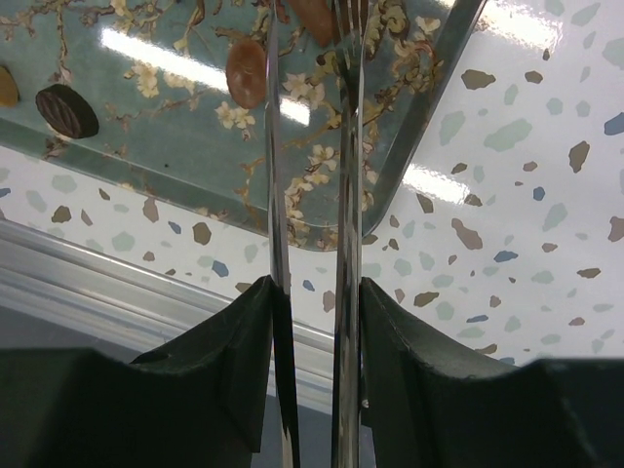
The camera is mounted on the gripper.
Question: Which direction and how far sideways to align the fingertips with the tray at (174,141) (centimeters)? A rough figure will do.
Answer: 9 cm to the left or so.

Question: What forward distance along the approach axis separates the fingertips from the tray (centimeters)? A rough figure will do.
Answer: Looks like 13 cm.

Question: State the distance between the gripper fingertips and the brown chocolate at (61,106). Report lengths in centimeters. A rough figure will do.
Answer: 20 cm, roughly.

